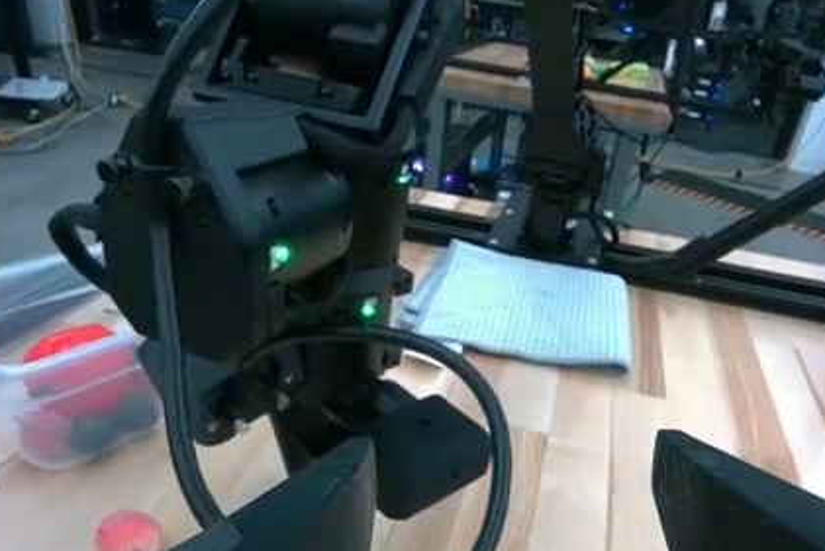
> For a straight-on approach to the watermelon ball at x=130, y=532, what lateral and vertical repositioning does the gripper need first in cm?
Left: 17.0 cm, then down: 13.4 cm
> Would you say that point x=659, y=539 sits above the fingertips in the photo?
No
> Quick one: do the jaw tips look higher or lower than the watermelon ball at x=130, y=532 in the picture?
Higher
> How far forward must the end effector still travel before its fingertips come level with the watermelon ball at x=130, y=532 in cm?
16.5 cm
